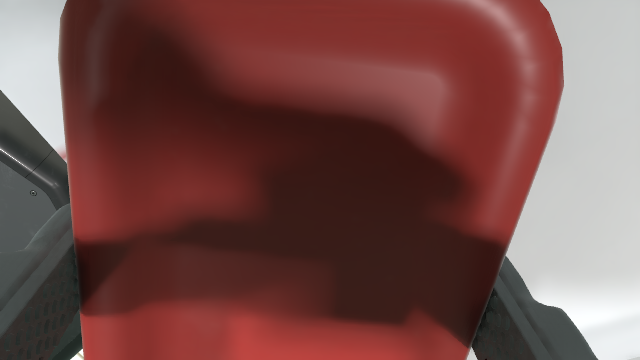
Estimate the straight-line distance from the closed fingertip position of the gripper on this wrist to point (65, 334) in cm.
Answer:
81.6

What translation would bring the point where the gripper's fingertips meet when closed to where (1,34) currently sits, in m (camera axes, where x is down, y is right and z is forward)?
(-0.064, -0.085, 0.013)

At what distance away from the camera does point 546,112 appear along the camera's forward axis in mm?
115

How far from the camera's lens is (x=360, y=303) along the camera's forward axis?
145 millimetres

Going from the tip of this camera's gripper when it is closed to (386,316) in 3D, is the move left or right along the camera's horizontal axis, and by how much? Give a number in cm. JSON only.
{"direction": "right", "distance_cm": 2.6}

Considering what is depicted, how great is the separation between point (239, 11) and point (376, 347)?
0.091m

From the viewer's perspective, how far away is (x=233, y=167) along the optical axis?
12.6 centimetres

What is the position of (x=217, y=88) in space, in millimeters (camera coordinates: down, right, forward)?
(-18, -20, 117)

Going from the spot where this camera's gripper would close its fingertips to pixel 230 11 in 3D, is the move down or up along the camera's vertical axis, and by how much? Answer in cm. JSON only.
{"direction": "up", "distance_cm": 5.2}

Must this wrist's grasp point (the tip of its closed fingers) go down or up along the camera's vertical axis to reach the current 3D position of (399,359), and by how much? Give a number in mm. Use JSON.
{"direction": "down", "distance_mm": 26}

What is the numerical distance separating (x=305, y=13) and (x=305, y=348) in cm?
8.6

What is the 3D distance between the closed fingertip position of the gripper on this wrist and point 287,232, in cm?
2.9

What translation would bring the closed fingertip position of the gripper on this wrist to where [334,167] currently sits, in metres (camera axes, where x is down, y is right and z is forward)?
(-0.024, 0.012, -0.036)

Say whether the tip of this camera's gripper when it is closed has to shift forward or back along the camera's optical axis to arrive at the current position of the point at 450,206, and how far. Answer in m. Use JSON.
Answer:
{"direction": "back", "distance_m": 0.032}

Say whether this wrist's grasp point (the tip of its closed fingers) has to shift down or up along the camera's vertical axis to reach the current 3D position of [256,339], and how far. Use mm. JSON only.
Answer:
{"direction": "down", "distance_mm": 20}

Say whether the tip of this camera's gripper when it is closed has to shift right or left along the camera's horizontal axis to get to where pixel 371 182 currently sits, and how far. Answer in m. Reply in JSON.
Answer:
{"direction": "right", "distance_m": 0.020}

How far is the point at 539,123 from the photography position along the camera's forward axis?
117mm

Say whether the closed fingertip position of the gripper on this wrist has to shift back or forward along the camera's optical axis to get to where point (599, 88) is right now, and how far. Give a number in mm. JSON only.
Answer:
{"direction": "forward", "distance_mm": 23}

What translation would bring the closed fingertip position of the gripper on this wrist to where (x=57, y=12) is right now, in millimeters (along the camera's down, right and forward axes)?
(-70, -67, 10)

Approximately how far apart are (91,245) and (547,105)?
100 mm
